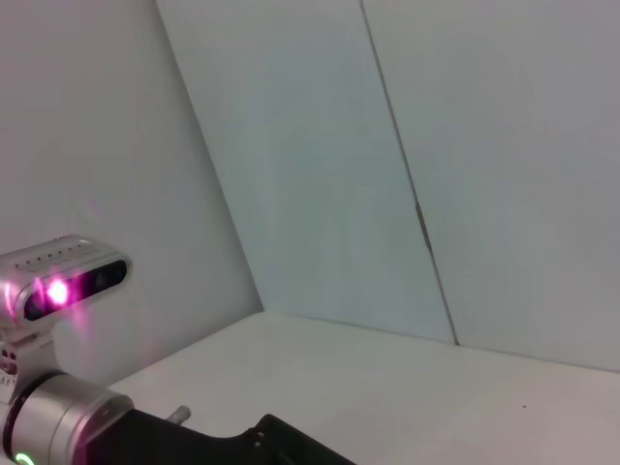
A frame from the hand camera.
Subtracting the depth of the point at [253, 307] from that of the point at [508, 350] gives -40.2 cm.
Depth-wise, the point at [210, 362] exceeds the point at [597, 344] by 28.2 cm.
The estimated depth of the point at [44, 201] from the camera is 77.8 cm.
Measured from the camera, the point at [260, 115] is 74.5 cm away.
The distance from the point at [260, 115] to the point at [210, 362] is 32.4 cm.
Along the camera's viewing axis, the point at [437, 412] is 49.3 cm out.
